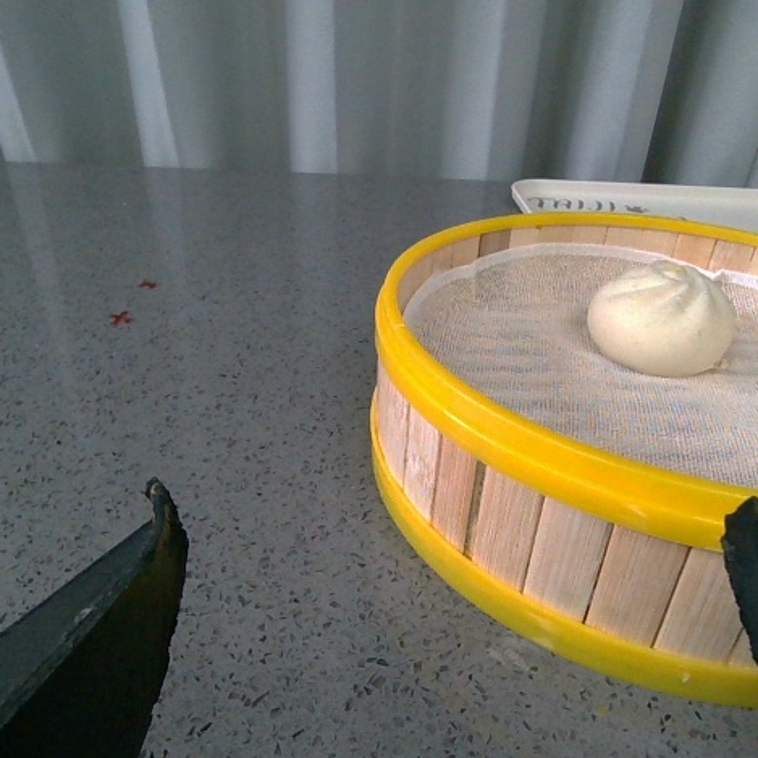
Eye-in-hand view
**left/right distance from the fingertips to the yellow-rimmed steamer basket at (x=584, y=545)**
40mm right

**Along the approach direction, how far must the gripper still advance to reach the yellow-rimmed steamer basket?**
44mm

**in my own camera frame should I move up or down so I'm pointing straight at the yellow-rimmed steamer basket**
Down

